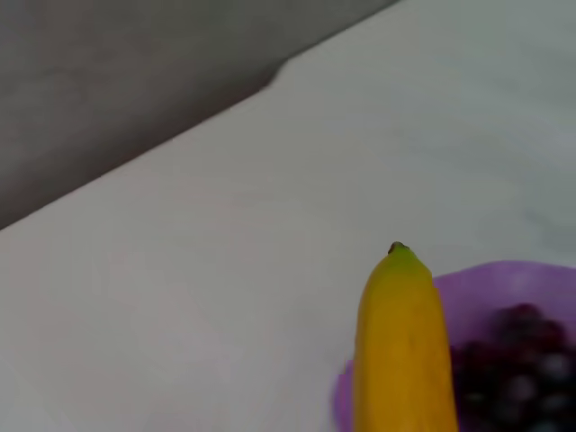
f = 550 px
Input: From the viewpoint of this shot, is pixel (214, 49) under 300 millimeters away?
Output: no
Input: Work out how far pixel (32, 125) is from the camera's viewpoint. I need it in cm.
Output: Pixel (32, 125) sits about 48.0 centimeters away.
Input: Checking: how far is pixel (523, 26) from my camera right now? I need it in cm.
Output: About 60.5 centimeters.
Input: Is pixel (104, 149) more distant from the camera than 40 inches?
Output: no
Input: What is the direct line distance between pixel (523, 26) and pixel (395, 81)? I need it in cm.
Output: It comes to 16.8 centimeters.
